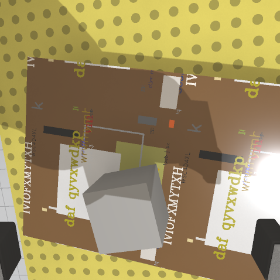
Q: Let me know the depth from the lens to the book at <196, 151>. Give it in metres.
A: 0.163 metres, roughly.
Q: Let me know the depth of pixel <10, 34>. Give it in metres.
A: 0.210 metres, roughly.
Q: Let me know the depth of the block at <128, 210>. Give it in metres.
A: 0.140 metres, roughly.
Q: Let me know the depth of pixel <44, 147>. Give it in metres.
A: 0.184 metres, roughly.
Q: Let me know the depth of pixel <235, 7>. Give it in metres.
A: 0.175 metres, roughly.
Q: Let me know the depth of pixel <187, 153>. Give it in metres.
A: 0.164 metres, roughly.
